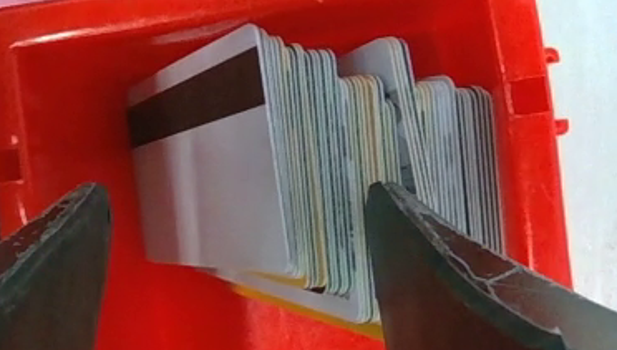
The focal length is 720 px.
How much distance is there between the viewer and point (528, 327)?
79 mm

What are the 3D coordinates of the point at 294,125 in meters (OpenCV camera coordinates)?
(-0.003, -0.011, 0.154)

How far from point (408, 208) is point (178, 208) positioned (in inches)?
3.30

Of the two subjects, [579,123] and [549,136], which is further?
[579,123]

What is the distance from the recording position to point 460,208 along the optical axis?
0.514 ft

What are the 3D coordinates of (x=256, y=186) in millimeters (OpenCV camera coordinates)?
(-12, 2, 158)

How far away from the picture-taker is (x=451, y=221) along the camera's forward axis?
157mm

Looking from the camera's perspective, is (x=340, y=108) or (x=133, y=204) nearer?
(x=340, y=108)

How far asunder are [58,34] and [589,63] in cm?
15.4

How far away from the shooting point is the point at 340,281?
15.7 cm

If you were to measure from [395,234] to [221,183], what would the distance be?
0.183ft

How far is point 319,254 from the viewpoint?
15.6 cm

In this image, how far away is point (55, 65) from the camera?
0.541 ft

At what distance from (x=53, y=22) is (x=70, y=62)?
1.5cm

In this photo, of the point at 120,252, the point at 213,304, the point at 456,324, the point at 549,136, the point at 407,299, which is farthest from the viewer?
the point at 213,304

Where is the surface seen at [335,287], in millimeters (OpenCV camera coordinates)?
(5, 24, 156)

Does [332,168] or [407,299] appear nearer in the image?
[407,299]

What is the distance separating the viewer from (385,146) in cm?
15.6

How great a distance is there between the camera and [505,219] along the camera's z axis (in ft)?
0.514

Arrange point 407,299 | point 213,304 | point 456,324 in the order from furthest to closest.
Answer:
point 213,304, point 407,299, point 456,324

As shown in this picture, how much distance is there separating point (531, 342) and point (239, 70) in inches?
3.97

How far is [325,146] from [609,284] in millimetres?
115

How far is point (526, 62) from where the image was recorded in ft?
0.482
